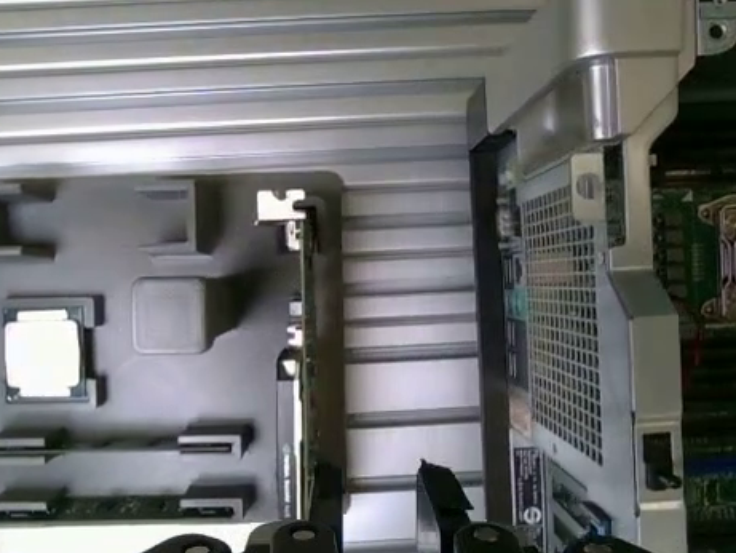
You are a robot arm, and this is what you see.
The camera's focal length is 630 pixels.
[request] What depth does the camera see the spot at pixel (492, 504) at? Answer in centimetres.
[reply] about 36.8 cm
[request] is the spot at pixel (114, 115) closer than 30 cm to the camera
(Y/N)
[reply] N
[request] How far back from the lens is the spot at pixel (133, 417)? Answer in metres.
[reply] about 0.363 m
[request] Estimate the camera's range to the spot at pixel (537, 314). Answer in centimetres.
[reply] about 31.4 cm
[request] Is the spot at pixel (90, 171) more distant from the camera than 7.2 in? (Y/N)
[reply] Y
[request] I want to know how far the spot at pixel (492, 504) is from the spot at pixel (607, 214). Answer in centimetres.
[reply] about 20.7 cm
